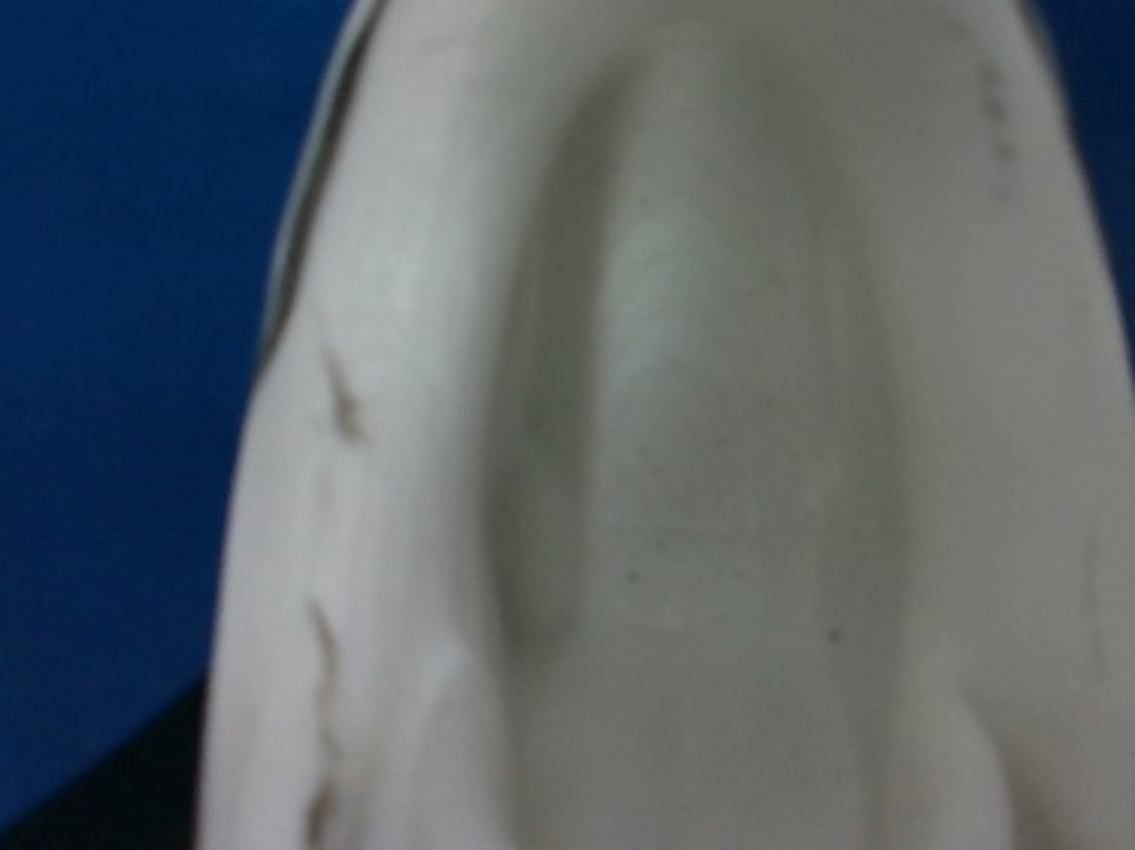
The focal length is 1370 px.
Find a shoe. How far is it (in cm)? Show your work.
Location: (697, 567)
Opposite edges: (273, 305), (1115, 305)
Apparent size = 1115 - 273 = 842 px
Physical size: about 7.4 cm
Distance = focal length * physical size / apparent size = 1370 * 7.4 / 842 = 12.0 cm
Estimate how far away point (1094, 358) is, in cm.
12.3
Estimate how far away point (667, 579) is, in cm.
12.0
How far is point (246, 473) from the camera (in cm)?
12.2
